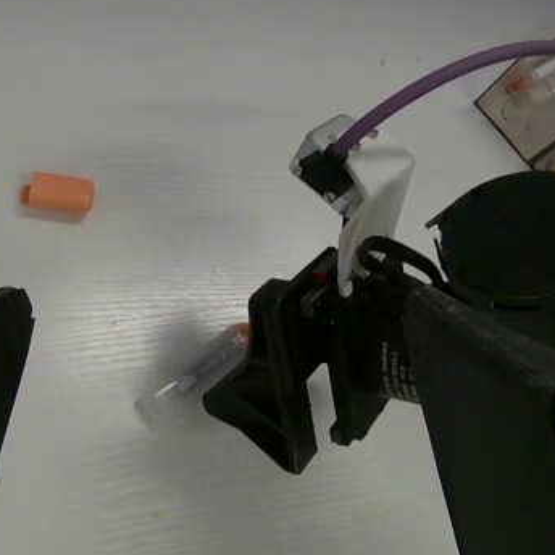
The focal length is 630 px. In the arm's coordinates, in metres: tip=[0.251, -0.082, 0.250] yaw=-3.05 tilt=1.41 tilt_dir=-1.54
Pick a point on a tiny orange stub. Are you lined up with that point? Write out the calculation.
Tiny orange stub: at (50, 192)
Spot straight below the gripper: (88, 460)
Gap right in the image ≈ -0.043 m
Gap up in the image ≈ 0.155 m
Image right, in the arm's axes = (cos(yaw), sin(yaw)) = (cos(-3.05), sin(-3.05)) = (-0.996, -0.091)
Image up, in the arm's axes = (-sin(yaw), cos(yaw)) = (0.091, -0.996)
Move = gap right * image right + gap up * image up = -0.043 * (-0.996, -0.091) + 0.155 * (0.091, -0.996) = (0.057, -0.150) m
Target = tip + move = (0.251, -0.082) + (0.057, -0.150) = (0.308, -0.232) m
Length of the move = sqrt(0.057^2 + (-0.150)^2) = 0.160 m
Lined up (within 0.02 m)? 0.160 >= 0.02, so no
